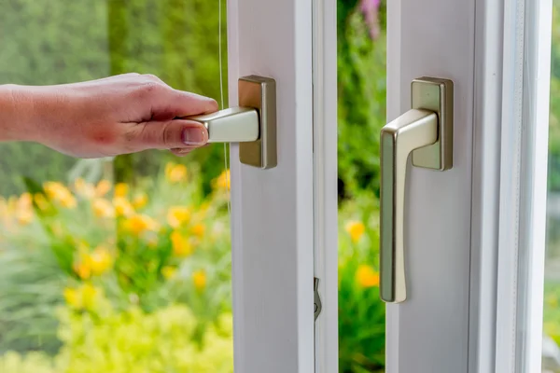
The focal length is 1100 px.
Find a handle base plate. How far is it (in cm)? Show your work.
Pixel: (443, 109)
Endpoints: (432, 77), (439, 170)
Span in pixels = sqrt((439 - 432)**2 + (170 - 77)**2) = 93 px
Real span ~ 6.6 cm
Depth = focal length * real span / span in pixels = 1100 * 6.6 / 93 = 78.1 cm
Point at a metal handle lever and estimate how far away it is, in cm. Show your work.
Pixel: (395, 156)
Endpoints: (382, 297), (432, 79)
Span in pixels = sqrt((432 - 382)**2 + (297 - 79)**2) = 224 px
Real span ~ 16.0 cm
Depth = focal length * real span / span in pixels = 1100 * 16.0 / 224 = 78.6 cm
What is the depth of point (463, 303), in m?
0.796
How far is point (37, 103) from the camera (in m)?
0.870
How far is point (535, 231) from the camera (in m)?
0.785
